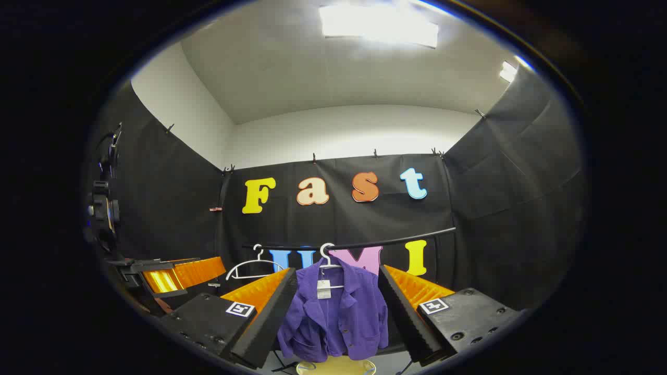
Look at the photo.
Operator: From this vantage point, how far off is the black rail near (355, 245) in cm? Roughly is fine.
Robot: 52 centimeters
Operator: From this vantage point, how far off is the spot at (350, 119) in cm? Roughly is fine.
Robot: 194 centimeters
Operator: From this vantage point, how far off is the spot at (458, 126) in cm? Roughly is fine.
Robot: 178 centimeters
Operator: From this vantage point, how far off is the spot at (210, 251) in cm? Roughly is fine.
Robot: 89 centimeters
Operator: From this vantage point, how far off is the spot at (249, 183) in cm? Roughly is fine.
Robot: 124 centimeters
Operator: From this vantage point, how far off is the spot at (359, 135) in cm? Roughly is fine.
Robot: 179 centimeters
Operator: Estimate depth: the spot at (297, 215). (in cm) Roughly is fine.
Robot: 112 centimeters
